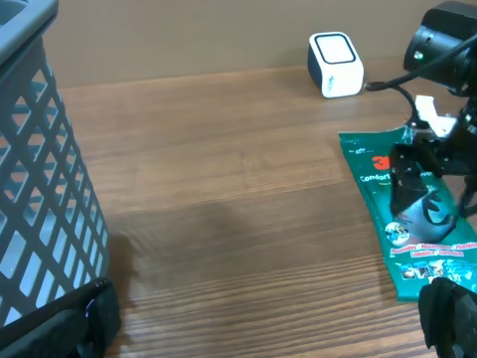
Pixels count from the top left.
how far r the fingers from the packet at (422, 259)
Report lengths in meters. Tell me briefly.
Close to 0.340 m.
